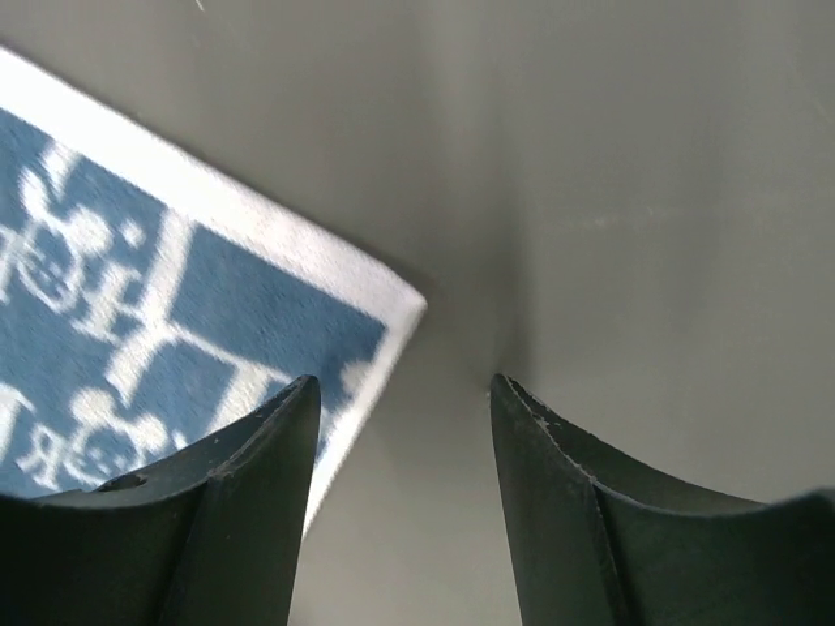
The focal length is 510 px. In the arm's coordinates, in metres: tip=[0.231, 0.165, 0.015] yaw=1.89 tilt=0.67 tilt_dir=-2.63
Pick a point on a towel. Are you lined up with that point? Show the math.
Towel: pixel (170, 296)
Spot straight below the gripper: (407, 380)
Gap right in the image ≈ -0.073 m
Gap up in the image ≈ 0.023 m
Image right, in the arm's axes = (cos(yaw), sin(yaw)) = (cos(1.89), sin(1.89)) = (-0.314, 0.949)
Image up, in the arm's axes = (-sin(yaw), cos(yaw)) = (-0.949, -0.314)
Move = gap right × image right + gap up × image up = -0.073 × (-0.314, 0.949) + 0.023 × (-0.949, -0.314) = (0.001, -0.076) m
Goal = tip + move = (0.231, 0.165) + (0.001, -0.076) = (0.232, 0.089) m
Distance to move = √(0.001² + (-0.076)²) = 0.076 m
Lined up (within 0.02 m)? 0.076 ≥ 0.02, so no
